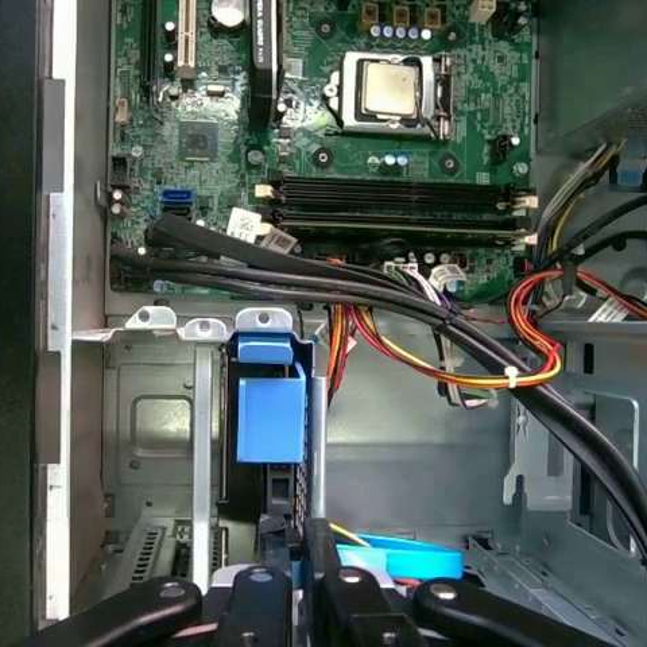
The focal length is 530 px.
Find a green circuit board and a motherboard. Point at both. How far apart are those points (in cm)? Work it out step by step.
Green circuit board: at (155, 158), depth: about 30.1 cm
Motherboard: at (356, 131), depth: about 30.6 cm
Gap across the image: about 11.6 cm
Depth gap = 30.6 - 30.1 = 0.5 cm
Distance = sqrt(gap across the image^2 + depth gap^2) = sqrt(11.6^2 + 0.5^2) = 11.6 cm
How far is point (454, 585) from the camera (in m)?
0.106
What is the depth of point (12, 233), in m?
0.142
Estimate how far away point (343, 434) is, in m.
0.326
